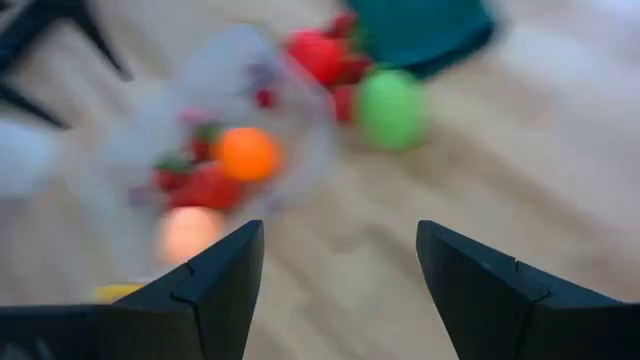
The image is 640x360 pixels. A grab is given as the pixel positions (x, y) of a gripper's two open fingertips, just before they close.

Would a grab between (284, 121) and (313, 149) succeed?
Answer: No

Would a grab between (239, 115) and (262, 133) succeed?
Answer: No

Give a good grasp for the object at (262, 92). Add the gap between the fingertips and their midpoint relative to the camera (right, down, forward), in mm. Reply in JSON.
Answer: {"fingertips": [[249, 96], [285, 118]], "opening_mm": 52, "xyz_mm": [-54, -74, 334]}

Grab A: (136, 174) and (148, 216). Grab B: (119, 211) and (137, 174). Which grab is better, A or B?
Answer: A

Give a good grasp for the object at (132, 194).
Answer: [[131, 215], [146, 176]]

